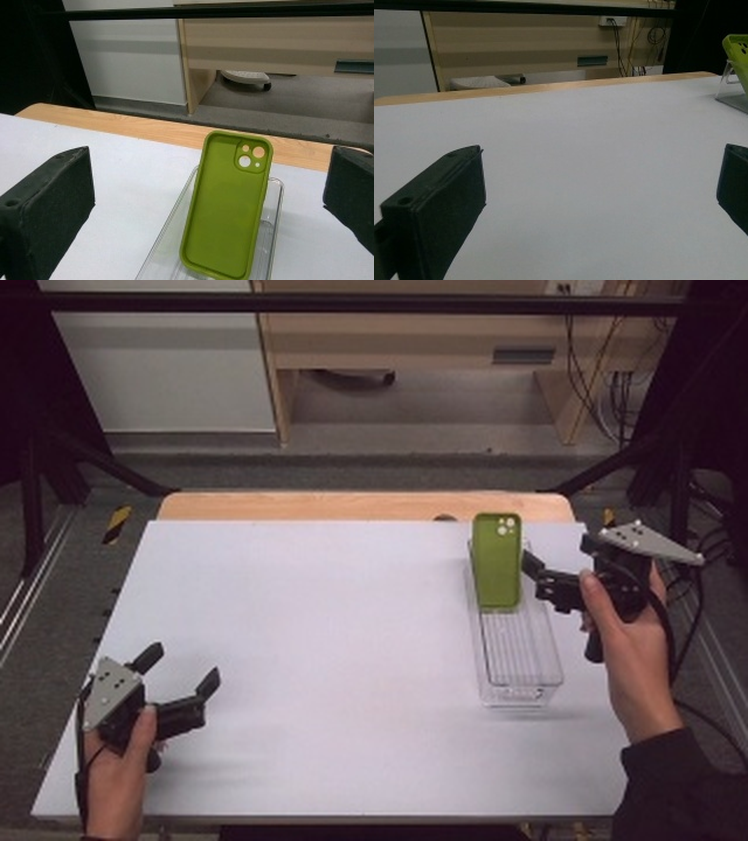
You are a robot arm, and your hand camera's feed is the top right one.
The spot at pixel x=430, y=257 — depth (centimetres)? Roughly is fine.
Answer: about 6 cm
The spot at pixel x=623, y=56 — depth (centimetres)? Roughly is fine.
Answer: about 166 cm
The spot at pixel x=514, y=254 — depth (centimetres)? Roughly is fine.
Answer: about 18 cm
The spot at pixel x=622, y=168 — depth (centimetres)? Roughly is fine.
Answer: about 27 cm
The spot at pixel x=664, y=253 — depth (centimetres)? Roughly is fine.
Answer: about 18 cm
